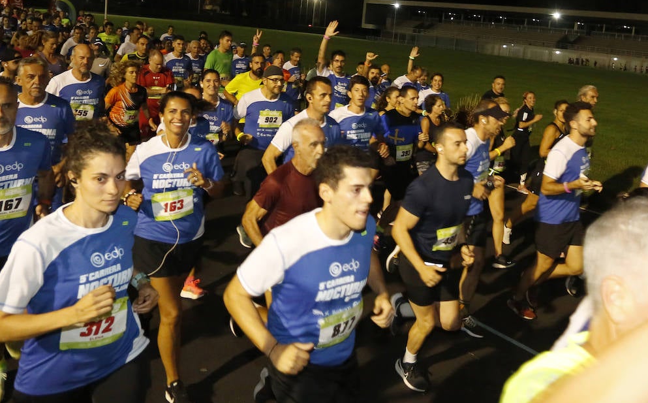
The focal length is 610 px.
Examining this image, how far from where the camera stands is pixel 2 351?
15.7ft

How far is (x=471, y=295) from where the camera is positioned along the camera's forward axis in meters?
6.53

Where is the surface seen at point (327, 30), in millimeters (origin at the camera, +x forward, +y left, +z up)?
(12027, -61, 3387)

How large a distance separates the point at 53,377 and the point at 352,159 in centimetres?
188

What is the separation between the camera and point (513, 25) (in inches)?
3023

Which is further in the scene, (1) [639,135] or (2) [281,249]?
(1) [639,135]

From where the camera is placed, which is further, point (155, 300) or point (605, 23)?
point (605, 23)

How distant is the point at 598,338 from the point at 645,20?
2910 inches

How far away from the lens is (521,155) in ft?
41.5

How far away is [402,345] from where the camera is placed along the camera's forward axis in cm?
617

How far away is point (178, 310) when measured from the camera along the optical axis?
4.73 metres

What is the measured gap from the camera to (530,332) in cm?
677

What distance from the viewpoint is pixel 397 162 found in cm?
923

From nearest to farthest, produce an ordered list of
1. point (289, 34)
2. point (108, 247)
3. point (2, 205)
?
point (108, 247) → point (2, 205) → point (289, 34)

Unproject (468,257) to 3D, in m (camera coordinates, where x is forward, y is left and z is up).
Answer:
(4.81, -1.11, -0.43)

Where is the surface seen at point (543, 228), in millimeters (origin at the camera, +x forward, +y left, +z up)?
(6901, -2399, -289)

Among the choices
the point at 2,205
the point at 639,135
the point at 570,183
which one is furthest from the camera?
the point at 639,135

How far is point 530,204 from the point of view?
8646mm

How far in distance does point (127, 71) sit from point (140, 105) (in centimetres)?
51

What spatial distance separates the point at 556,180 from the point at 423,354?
2.35 m

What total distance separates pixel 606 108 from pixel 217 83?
23.8m

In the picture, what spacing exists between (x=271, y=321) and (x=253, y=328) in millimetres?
426

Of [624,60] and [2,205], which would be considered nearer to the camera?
[2,205]
